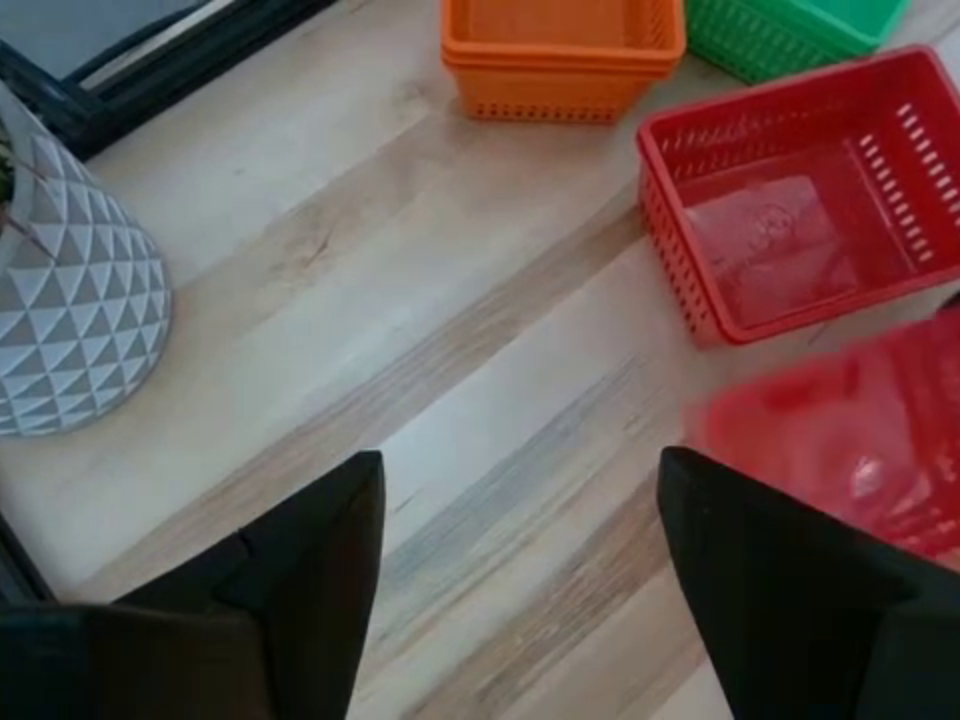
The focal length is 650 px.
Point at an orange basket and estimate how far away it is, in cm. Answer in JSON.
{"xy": [557, 61], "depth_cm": 29.9}
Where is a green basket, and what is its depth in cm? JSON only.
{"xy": [773, 39], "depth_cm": 33.1}
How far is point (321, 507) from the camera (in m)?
0.081
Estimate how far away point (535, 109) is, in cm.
34.7
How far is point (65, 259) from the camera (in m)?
0.238
